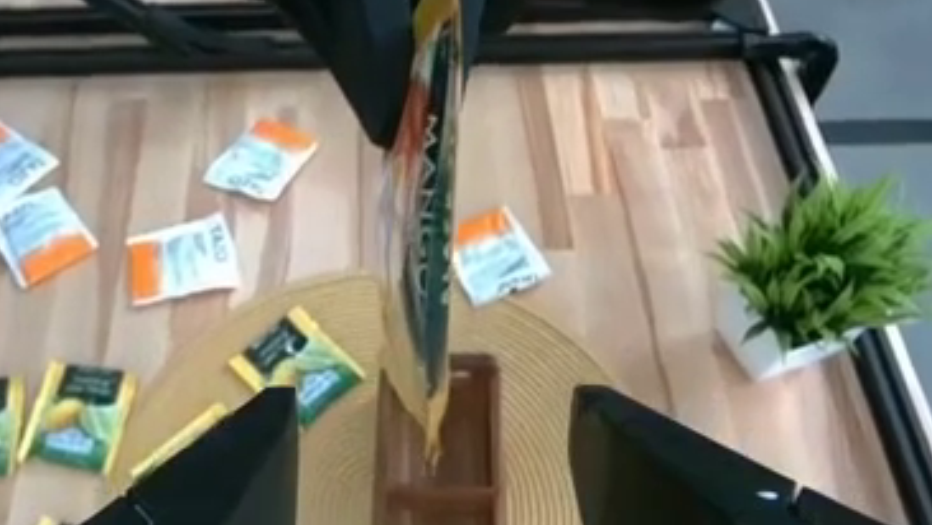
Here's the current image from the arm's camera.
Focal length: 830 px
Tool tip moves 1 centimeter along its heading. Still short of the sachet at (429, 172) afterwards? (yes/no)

Yes

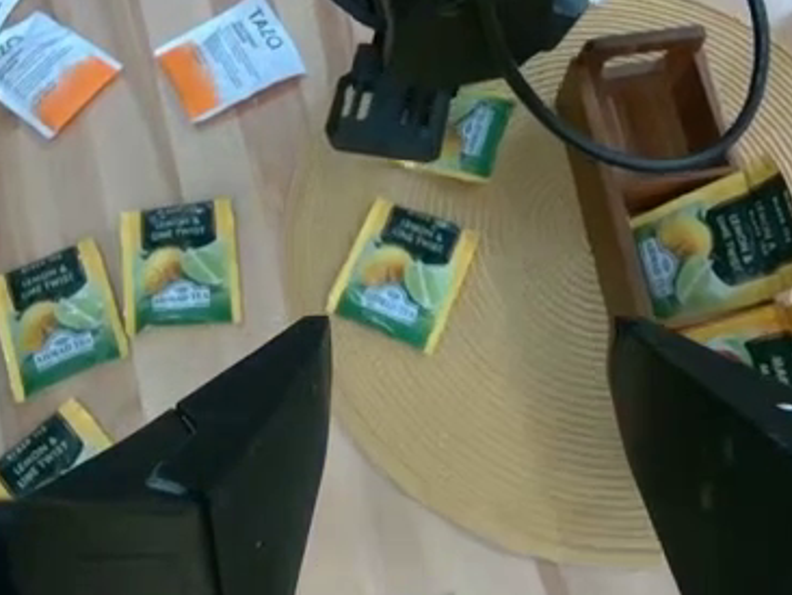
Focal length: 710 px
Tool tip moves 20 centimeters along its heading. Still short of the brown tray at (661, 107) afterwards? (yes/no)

Yes

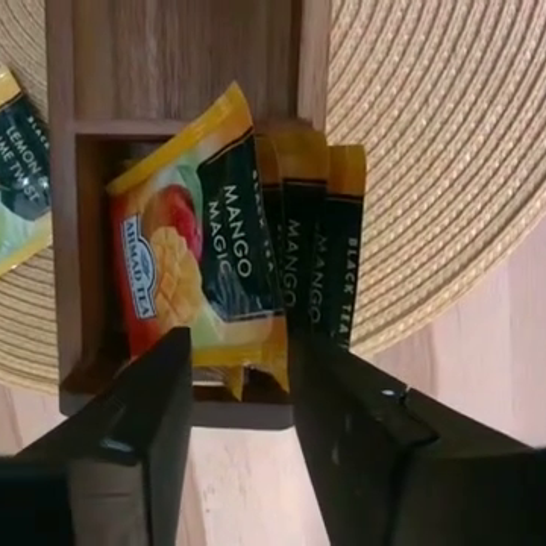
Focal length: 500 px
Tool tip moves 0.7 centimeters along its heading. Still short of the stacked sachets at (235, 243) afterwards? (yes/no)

Yes

